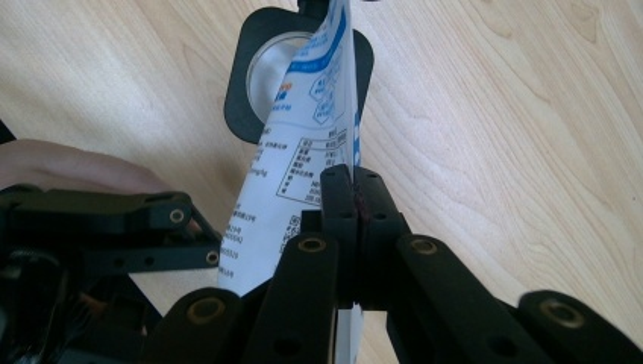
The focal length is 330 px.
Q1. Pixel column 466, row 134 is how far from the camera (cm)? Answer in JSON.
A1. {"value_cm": 27.4}

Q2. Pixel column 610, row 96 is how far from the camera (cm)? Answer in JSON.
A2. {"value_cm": 28.4}

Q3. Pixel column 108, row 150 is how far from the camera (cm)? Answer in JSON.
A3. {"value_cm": 24.8}

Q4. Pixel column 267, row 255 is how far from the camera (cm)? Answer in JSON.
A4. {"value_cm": 13.1}

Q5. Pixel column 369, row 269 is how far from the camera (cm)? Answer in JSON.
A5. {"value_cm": 8.1}

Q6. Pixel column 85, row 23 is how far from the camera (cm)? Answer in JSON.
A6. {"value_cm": 24.0}

